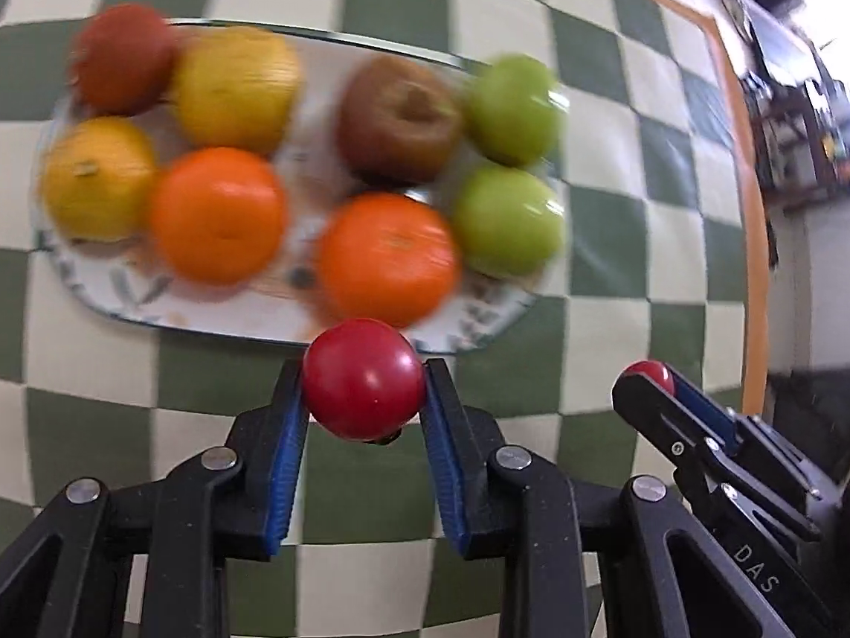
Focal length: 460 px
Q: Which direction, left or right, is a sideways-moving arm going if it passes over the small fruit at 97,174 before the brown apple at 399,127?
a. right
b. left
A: a
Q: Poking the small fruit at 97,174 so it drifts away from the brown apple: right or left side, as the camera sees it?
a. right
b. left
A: a
